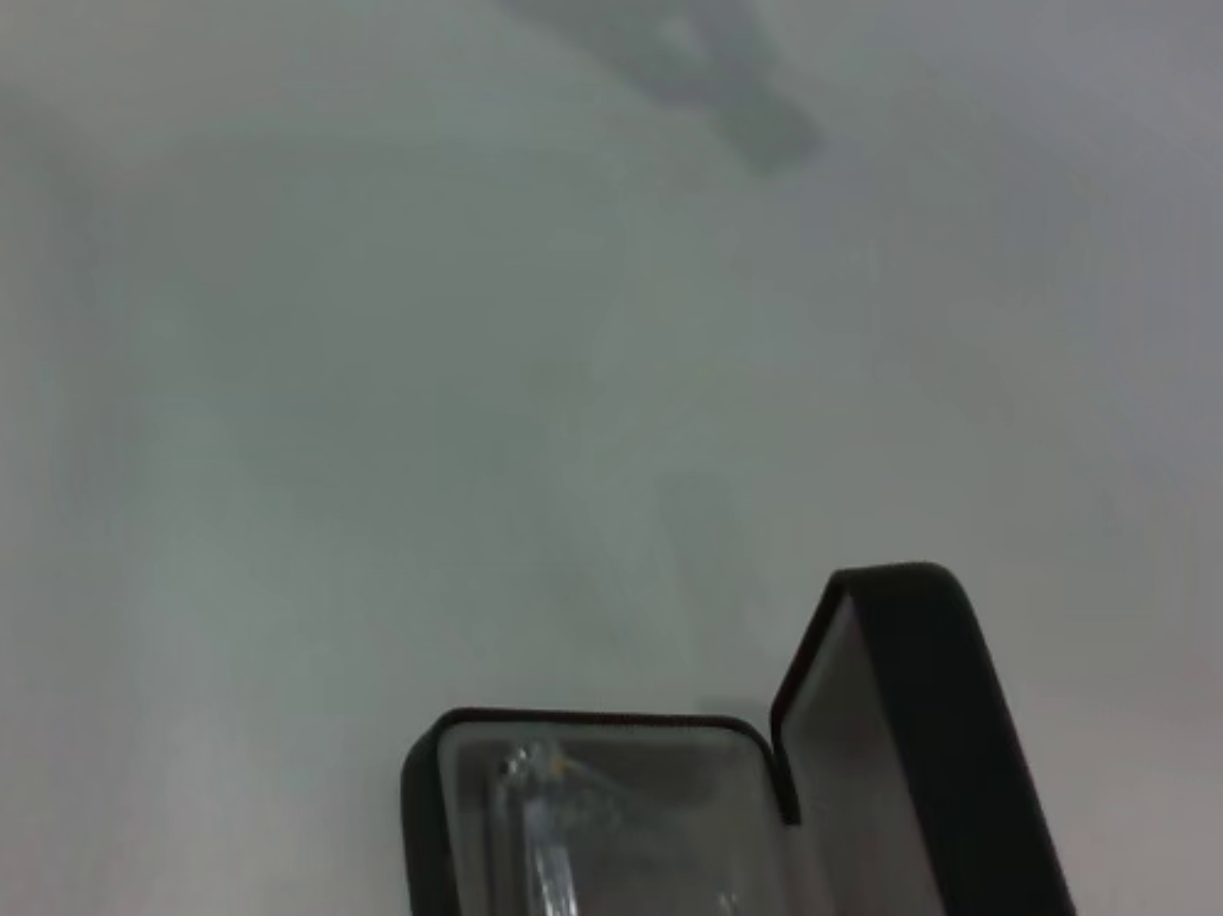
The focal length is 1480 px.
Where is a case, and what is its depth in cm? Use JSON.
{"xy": [647, 890], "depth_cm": 23.0}
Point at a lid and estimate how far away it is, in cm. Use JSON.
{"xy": [897, 750], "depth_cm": 19.3}
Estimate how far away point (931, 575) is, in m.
0.205
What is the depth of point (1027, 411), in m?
0.339
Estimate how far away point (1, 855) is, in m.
0.201
